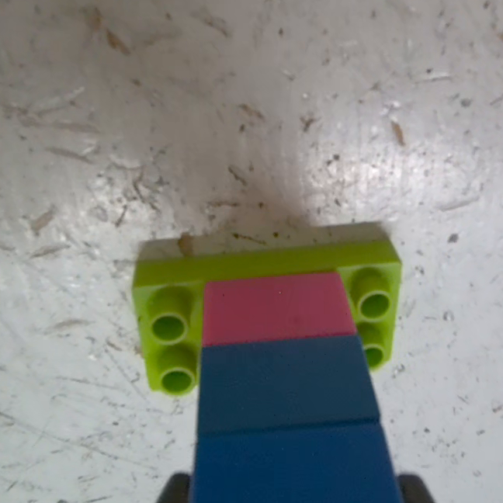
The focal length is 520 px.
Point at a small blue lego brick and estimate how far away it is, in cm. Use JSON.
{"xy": [301, 381], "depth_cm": 9.2}
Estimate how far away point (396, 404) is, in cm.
16.3
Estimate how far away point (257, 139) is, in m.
0.11
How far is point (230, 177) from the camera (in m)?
0.12
